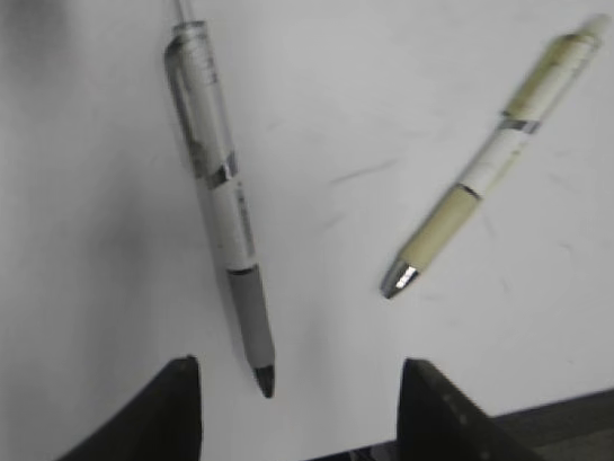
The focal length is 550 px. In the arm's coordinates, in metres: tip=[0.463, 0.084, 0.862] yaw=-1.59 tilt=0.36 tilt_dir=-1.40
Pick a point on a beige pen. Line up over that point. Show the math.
Beige pen: pixel (485, 163)
Going straight down, the gripper lands at: (209, 273)
Offset right in the image ≈ 0.118 m
Offset up in the image ≈ 0.034 m
Image right, in the arm's axes = (cos(yaw), sin(yaw)) = (cos(-1.59), sin(-1.59)) = (-0.019, -1.000)
Image up, in the arm's axes = (-sin(yaw), cos(yaw)) = (1.000, -0.019)
Move = offset right * image right + offset up * image up = 0.118 * (-0.019, -1.000) + 0.034 * (1.000, -0.019) = (0.032, -0.119) m
Target = tip + move = (0.463, 0.084) + (0.032, -0.119) = (0.495, -0.035) m
Length of the move = sqrt(0.032^2 + (-0.119)^2) = 0.123 m
Lined up to begin with (within 0.02 m)? 0.123 >= 0.02, so no
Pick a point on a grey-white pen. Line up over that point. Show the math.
Grey-white pen: pixel (221, 203)
Going straight down, the gripper lands at: (209, 273)
Offset right in the image ≈ 0.004 m
Offset up in the image ≈ 0.026 m
Image right, in the arm's axes = (cos(yaw), sin(yaw)) = (cos(-1.59), sin(-1.59)) = (-0.019, -1.000)
Image up, in the arm's axes = (-sin(yaw), cos(yaw)) = (1.000, -0.019)
Move = offset right * image right + offset up * image up = 0.004 * (-0.019, -1.000) + 0.026 * (1.000, -0.019) = (0.026, -0.004) m
Target = tip + move = (0.463, 0.084) + (0.026, -0.004) = (0.489, 0.080) m
Length of the move = sqrt(0.026^2 + (-0.004)^2) = 0.026 m
Lined up to begin with (within 0.02 m)? 0.026 >= 0.02, so no
